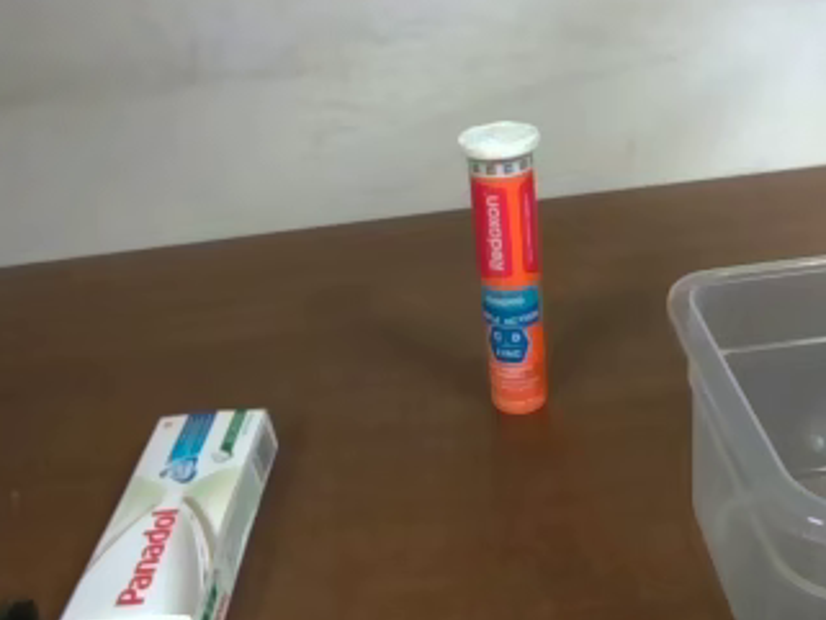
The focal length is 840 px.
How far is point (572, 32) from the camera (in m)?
0.56
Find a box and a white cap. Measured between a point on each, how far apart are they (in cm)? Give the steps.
Box: at (147, 603), depth ≈ 29.4 cm
White cap: at (503, 140), depth ≈ 33.9 cm
Difference in the image plane ≈ 21.6 cm
Depth difference = 33.9 − 29.4 = 4.5 cm
Straight-line distance = √(difference in the image plane² + depth difference²) = √(21.6² + 4.5²) = 22.1 cm
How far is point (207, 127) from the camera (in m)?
0.58
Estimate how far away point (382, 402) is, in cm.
42.7
